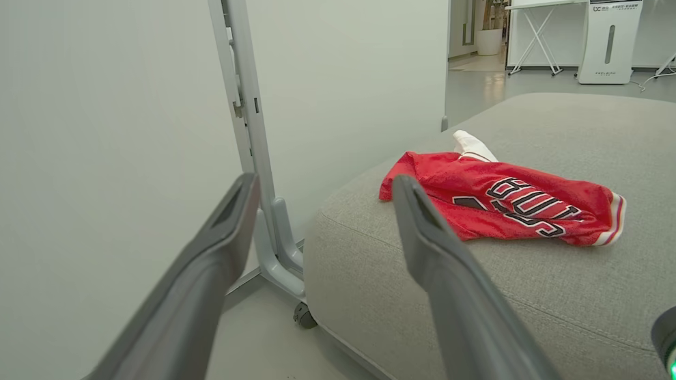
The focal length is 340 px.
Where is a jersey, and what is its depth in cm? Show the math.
Position in the image: (508, 204)
Endpoints: (398, 159), (610, 243)
Apparent span = √((610 - 398)² + (243 - 159)²) = 228 px
True span ≈ 29.0 cm
Depth = focal length × true span / apparent span = 340 × 29.0 / 228 = 43.2 cm
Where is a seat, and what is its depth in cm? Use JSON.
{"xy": [562, 286], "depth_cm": 34.1}
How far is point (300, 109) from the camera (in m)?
0.828
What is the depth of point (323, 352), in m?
0.667
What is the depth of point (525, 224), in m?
0.385
